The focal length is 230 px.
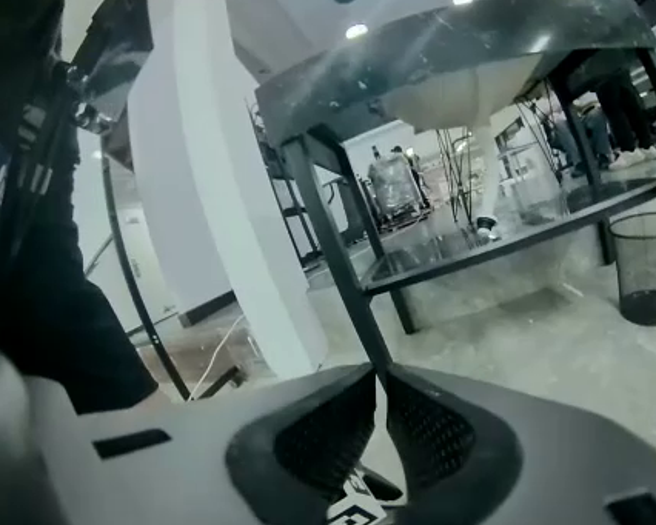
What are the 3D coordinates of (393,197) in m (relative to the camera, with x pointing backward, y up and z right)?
(-2.929, 0.867, 0.853)

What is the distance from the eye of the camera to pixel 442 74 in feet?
0.965

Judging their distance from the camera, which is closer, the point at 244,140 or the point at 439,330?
the point at 439,330

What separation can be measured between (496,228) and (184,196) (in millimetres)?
1896

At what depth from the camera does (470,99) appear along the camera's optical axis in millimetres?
415

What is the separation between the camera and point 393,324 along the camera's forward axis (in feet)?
2.955

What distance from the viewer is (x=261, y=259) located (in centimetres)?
87.5

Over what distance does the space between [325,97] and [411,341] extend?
816 mm

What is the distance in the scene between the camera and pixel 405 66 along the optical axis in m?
0.309

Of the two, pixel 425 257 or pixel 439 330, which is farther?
pixel 439 330

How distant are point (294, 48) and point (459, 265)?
6.037m

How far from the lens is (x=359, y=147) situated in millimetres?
5450

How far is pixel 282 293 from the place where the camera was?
0.896 m

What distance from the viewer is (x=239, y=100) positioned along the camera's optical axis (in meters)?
0.951

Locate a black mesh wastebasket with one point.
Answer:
(655, 259)

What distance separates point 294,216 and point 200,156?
1800 mm

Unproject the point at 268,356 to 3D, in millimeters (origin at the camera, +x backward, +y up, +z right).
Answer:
(-982, -399, -261)
